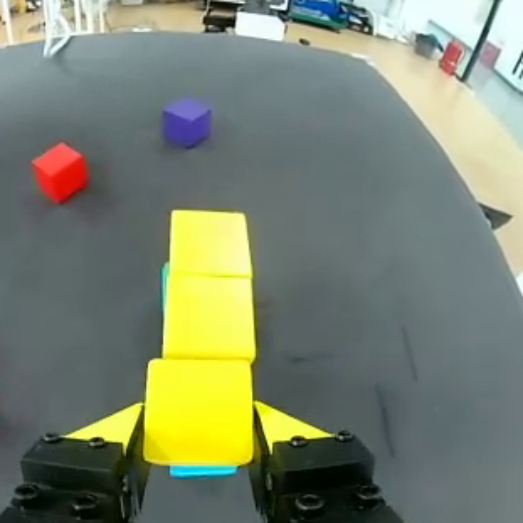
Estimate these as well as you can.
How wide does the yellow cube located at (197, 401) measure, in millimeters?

31 mm

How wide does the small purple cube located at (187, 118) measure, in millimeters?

42 mm

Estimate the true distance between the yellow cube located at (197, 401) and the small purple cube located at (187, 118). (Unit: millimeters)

253 mm

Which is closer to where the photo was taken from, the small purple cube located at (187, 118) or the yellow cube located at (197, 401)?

The yellow cube

